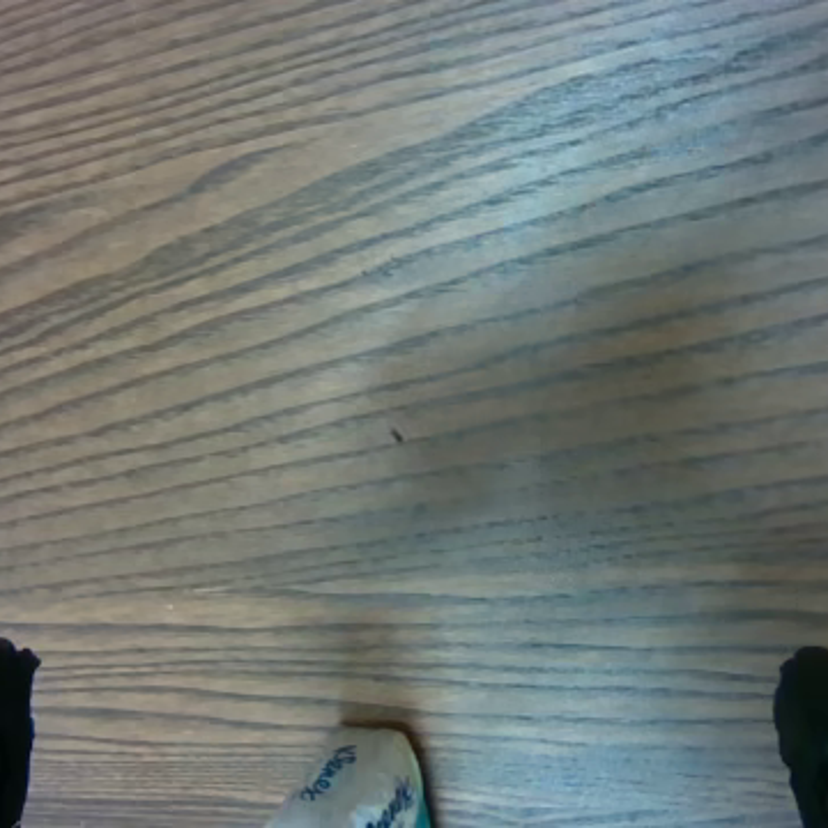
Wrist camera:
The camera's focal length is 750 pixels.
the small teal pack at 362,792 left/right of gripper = Left.
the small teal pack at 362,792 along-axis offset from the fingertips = 0.062 metres.
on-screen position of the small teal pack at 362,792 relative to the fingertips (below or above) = Below.
